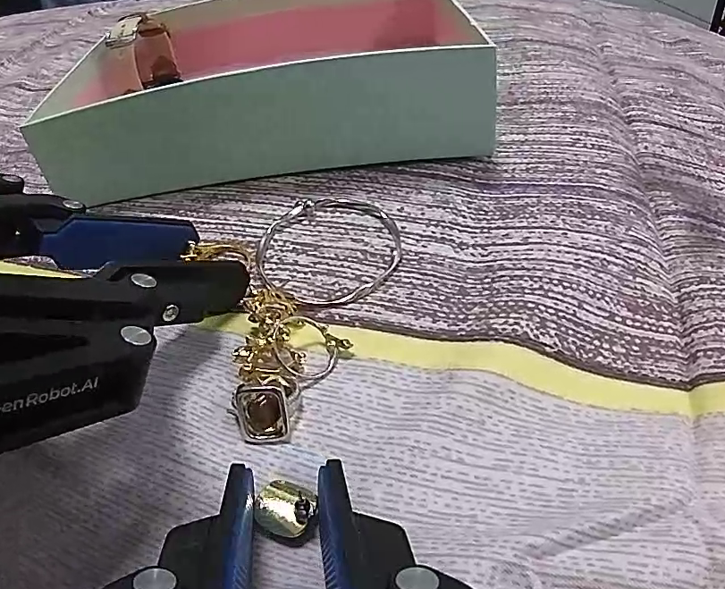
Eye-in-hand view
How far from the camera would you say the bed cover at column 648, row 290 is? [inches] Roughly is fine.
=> The camera is 6 in from the bed cover at column 648, row 290.
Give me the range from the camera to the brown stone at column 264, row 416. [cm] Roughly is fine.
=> 14 cm, roughly.
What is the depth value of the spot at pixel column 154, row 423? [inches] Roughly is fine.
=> Roughly 5 in from the viewpoint.
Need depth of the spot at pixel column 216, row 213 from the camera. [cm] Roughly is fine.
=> The spot at pixel column 216, row 213 sits about 21 cm away.
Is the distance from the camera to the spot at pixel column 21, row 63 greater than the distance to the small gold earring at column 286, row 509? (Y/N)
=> Y
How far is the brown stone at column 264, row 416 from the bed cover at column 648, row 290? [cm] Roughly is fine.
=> The distance is about 13 cm.
